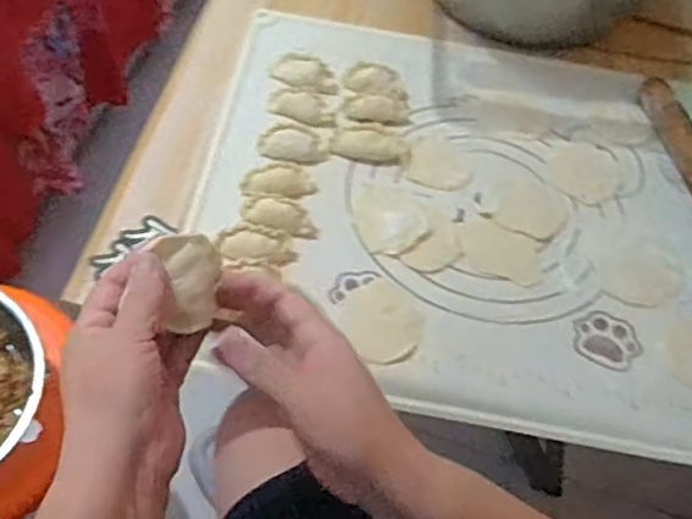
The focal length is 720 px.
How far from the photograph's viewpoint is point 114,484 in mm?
318

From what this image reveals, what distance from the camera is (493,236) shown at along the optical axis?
597 mm

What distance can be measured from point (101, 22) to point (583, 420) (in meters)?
0.964

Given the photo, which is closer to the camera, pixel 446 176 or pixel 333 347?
pixel 333 347

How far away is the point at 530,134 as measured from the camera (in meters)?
0.669

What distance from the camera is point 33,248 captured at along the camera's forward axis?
107.6cm

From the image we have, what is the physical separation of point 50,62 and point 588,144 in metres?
0.761

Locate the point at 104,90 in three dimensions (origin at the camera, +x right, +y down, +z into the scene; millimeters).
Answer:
(-404, -281, 1197)

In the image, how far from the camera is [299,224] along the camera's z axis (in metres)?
0.565

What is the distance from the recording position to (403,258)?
1.878 ft

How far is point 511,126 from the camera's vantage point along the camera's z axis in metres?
0.671

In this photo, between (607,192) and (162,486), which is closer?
(162,486)

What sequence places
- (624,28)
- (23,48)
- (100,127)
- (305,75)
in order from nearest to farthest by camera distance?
(305,75) < (624,28) < (23,48) < (100,127)

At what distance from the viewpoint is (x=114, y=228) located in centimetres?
56.7

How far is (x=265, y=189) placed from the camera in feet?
1.921

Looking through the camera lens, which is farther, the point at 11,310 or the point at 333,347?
the point at 11,310

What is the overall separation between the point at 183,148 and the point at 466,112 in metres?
0.258

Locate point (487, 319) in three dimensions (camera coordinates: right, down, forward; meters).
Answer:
(0.106, 0.045, 0.549)

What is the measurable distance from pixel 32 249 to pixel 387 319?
2.433 feet

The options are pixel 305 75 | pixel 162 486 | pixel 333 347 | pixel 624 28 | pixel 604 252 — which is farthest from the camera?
pixel 624 28

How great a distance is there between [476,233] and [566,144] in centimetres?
14.0

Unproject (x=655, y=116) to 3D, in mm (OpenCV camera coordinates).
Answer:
(287, -131, 700)

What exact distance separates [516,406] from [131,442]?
29.0 cm
